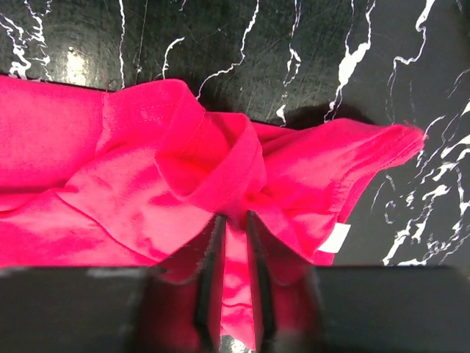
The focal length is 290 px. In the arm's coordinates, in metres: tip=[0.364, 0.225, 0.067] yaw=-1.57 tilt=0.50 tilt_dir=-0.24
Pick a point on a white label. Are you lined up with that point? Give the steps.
White label: at (332, 245)
Where the gripper would land: (233, 214)
Offset right in the picture: about 0.081 m
Offset up in the picture: about -0.057 m
Picture right, in the arm's axes = (cos(yaw), sin(yaw)) = (cos(-1.57), sin(-1.57)) = (0.001, -1.000)
Picture up, in the arm's axes = (-sin(yaw), cos(yaw)) = (1.000, 0.001)
Move = offset right * picture right + offset up * picture up = 0.081 * (0.001, -1.000) + (-0.057) * (1.000, 0.001) = (-0.057, -0.081) m
New position = tip + move = (0.364, 0.225) + (-0.057, -0.081) = (0.307, 0.144) m
Length of the move = sqrt((-0.057)^2 + (-0.081)^2) = 0.099 m
Lined up (within 0.02 m)? 0.099 >= 0.02, so no
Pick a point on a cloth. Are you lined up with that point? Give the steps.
Cloth: at (113, 178)
Where the gripper would land: (233, 214)
Offset right in the picture: about -0.068 m
Offset up in the picture: about 0.011 m
Picture right, in the arm's axes = (cos(yaw), sin(yaw)) = (cos(-1.57), sin(-1.57)) = (0.001, -1.000)
Picture up, in the arm's axes = (-sin(yaw), cos(yaw)) = (1.000, 0.001)
Move = offset right * picture right + offset up * picture up = -0.068 * (0.001, -1.000) + 0.011 * (1.000, 0.001) = (0.011, 0.068) m
New position = tip + move = (0.364, 0.225) + (0.011, 0.068) = (0.375, 0.293) m
Length of the move = sqrt(0.011^2 + 0.068^2) = 0.069 m
Lined up (within 0.02 m)? 0.069 >= 0.02, so no
